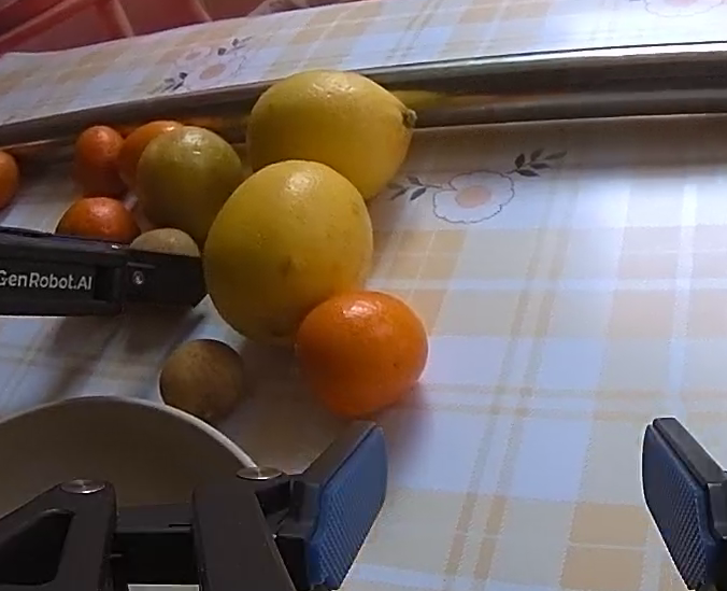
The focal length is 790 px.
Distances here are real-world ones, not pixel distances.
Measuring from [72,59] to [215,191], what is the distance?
34.4 centimetres

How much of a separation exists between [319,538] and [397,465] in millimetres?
132

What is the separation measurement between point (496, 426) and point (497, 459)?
11mm

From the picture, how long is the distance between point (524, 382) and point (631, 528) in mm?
59

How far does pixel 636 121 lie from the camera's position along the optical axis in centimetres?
29.6

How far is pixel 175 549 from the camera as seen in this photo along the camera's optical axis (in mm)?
92

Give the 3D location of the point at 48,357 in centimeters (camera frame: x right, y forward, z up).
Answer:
(-13.4, 32.2, -2.7)

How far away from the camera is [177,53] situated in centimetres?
50.9

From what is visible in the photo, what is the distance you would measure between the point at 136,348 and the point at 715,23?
0.292m

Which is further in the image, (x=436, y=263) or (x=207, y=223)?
(x=207, y=223)

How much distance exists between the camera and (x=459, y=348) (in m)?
0.250

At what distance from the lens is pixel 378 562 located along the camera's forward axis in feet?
0.686

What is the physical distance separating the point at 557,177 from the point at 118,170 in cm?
20.9

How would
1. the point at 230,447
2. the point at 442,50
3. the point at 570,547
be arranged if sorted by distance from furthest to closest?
the point at 442,50 → the point at 230,447 → the point at 570,547

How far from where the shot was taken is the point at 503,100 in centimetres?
30.8

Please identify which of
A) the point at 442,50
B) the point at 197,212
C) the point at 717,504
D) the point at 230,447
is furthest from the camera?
the point at 442,50

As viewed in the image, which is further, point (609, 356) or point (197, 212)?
point (197, 212)

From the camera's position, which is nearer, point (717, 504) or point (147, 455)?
point (717, 504)

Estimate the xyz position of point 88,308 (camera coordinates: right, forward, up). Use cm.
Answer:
(-8.0, 22.3, -0.4)

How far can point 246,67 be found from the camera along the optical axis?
453mm

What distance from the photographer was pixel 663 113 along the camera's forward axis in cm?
28.4

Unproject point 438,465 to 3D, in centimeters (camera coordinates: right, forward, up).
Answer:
(2.0, 22.3, -4.8)

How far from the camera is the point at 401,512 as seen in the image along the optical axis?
0.217 metres
